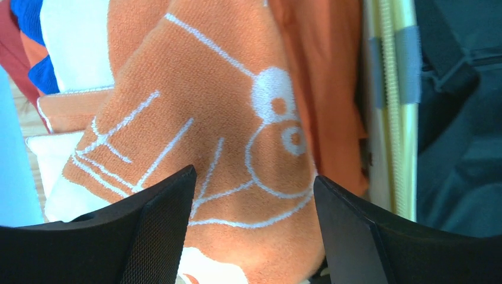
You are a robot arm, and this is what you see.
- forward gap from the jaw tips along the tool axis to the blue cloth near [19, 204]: 5 centimeters.
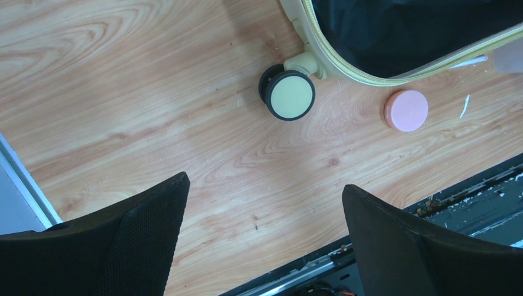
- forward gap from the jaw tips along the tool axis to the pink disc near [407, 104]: 19 centimeters.
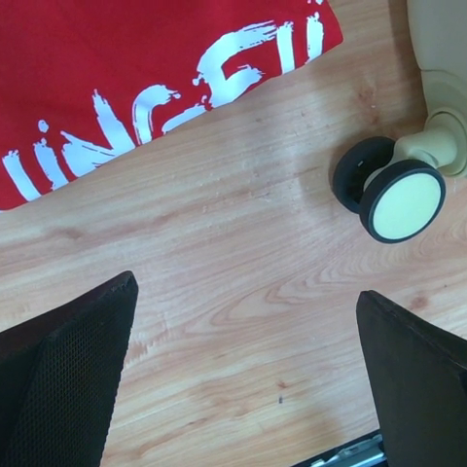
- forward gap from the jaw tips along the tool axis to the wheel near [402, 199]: 10 centimeters.
